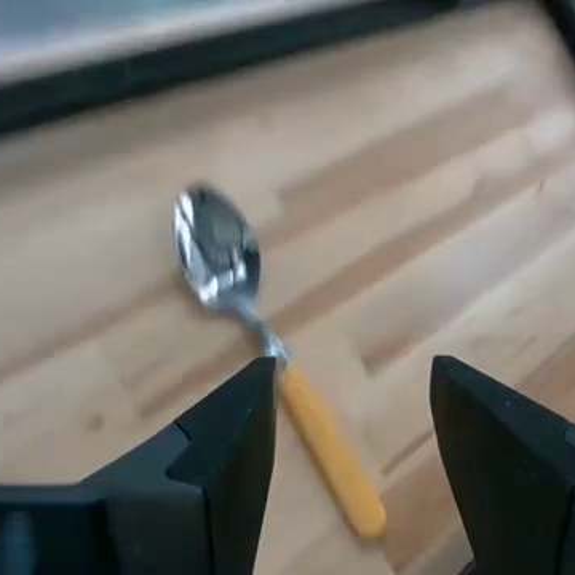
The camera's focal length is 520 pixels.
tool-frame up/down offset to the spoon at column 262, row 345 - Down: 0.060 m
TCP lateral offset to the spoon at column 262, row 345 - Left: 0.036 m
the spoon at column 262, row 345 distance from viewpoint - 0.262 m
